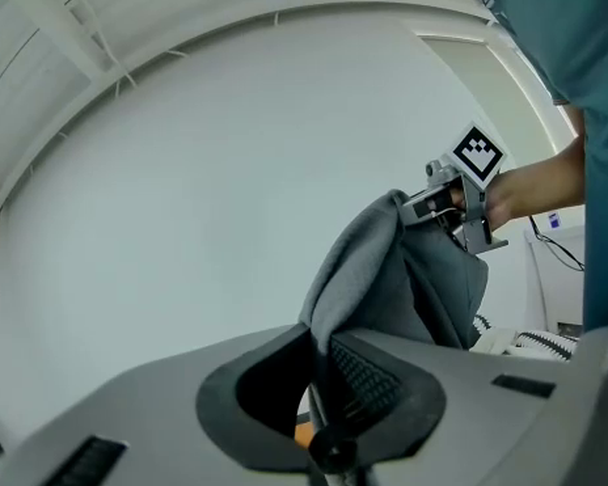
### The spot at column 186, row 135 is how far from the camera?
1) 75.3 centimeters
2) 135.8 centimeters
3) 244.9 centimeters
1

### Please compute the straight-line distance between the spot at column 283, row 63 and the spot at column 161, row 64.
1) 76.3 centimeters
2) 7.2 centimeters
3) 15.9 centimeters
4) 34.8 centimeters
1

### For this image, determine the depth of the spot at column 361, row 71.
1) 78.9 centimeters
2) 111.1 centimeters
1

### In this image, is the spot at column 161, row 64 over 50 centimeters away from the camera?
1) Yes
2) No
1

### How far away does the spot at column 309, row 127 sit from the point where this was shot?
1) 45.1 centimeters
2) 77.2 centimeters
2

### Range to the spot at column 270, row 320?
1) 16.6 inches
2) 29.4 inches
2

